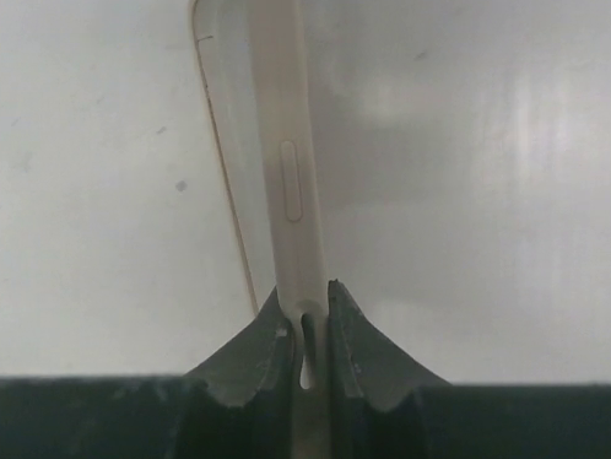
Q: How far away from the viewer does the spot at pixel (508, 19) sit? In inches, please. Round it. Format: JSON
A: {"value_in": 6}
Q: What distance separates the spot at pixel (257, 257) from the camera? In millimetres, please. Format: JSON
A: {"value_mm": 191}
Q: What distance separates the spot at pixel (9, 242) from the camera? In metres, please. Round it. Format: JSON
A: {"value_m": 0.21}
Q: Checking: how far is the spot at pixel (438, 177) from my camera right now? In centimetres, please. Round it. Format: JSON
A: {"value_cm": 17}
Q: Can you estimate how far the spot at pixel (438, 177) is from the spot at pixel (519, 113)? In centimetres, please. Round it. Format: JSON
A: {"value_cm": 3}
